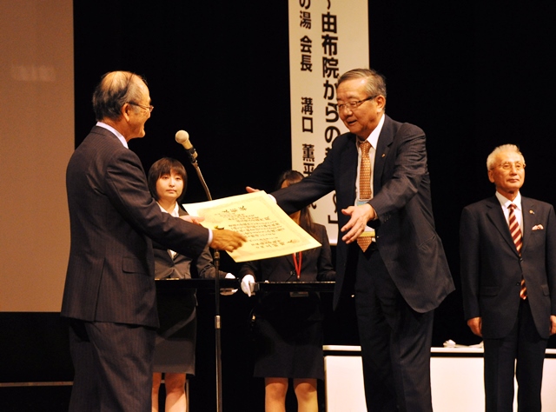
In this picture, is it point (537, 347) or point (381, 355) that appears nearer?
point (381, 355)

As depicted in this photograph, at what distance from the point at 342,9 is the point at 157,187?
2.88 meters

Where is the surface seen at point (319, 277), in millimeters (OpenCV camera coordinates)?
(248, 430, 9203)

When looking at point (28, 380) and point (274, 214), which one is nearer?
point (274, 214)

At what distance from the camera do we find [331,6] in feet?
37.1

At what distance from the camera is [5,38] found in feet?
35.5

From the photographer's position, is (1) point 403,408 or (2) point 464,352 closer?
(1) point 403,408

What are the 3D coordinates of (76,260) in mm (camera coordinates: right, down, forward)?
(-750, 202, 5715)

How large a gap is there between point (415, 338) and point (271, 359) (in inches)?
104

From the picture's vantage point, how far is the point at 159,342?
8.54 m

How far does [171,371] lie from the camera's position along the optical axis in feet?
27.7

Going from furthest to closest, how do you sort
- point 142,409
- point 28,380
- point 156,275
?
point 28,380 → point 156,275 → point 142,409

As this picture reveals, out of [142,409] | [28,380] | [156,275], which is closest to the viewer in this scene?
[142,409]

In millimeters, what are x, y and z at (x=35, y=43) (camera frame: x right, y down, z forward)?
(-1732, -1155, 10930)

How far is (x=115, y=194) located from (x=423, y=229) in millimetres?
1363

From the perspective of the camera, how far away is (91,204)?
570 centimetres

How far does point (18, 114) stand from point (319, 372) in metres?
3.36

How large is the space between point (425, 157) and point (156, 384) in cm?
301

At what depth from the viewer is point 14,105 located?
35.6 ft

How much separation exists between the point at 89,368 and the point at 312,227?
3.75 m

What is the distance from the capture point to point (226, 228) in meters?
6.37

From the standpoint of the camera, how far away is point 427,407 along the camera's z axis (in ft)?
20.3

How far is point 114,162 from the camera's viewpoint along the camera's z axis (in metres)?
5.66
